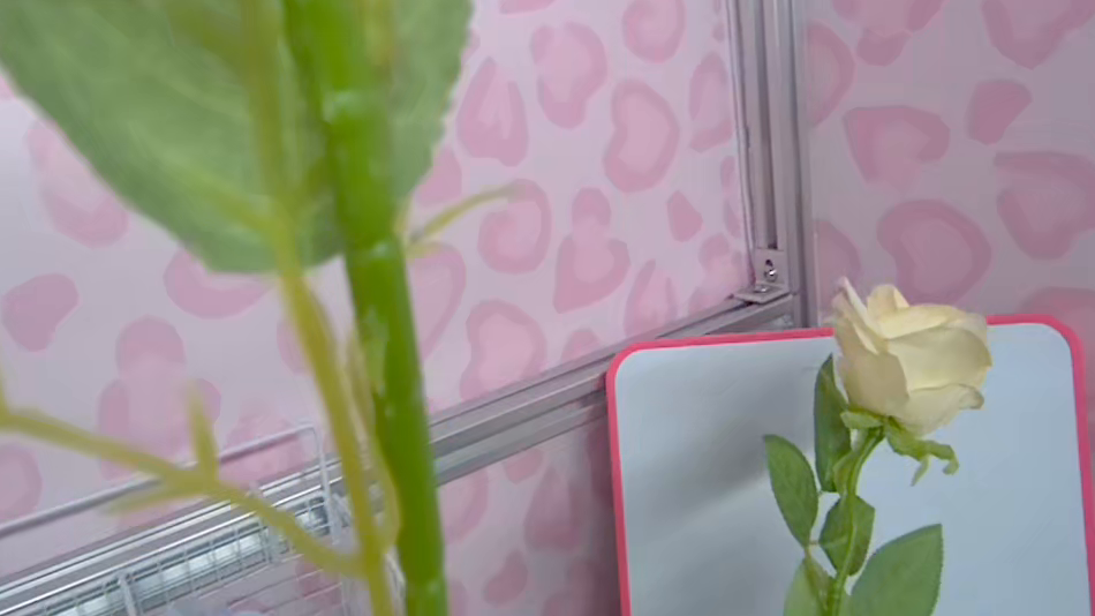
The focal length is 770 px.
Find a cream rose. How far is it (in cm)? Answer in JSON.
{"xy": [911, 350], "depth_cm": 32.2}
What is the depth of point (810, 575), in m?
0.344
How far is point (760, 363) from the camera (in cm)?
48.3
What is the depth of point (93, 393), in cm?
40.1
